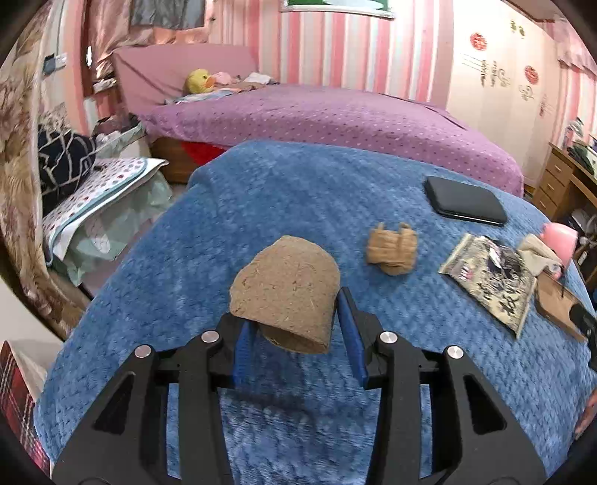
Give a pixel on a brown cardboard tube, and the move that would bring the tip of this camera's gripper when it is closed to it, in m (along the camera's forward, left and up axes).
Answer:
[286, 295], offset (-0.030, 0.005, 0.009)

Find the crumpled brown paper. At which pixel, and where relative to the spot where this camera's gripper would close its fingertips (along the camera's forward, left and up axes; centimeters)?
(392,248), offset (5.8, -8.2, 2.5)

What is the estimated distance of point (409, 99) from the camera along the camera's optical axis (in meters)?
2.146

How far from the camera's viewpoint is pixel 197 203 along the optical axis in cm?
26.6

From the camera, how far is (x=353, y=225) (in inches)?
9.74

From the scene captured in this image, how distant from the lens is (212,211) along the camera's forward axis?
254 mm

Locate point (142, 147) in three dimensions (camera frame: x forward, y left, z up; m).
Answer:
(1.019, 0.882, 0.509)

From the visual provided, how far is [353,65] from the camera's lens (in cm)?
207.3

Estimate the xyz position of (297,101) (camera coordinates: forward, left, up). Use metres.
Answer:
(1.050, 0.005, 0.704)

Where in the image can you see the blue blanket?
[299, 194]

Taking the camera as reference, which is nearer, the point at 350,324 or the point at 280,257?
the point at 350,324

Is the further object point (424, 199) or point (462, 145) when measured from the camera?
point (462, 145)

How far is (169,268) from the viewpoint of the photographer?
191 mm

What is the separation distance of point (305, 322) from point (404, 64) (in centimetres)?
296.6

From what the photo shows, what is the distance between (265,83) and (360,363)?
2.814 metres

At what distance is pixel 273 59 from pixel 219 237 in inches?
117.25

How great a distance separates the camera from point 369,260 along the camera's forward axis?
0.205 m

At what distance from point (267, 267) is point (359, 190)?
0.730ft

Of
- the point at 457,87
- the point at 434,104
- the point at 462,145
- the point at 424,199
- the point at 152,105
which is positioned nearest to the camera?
the point at 424,199

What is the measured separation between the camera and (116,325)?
138mm

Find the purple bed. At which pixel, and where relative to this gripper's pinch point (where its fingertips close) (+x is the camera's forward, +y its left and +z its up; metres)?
(336, 116), offset (0.714, -0.156, 0.532)
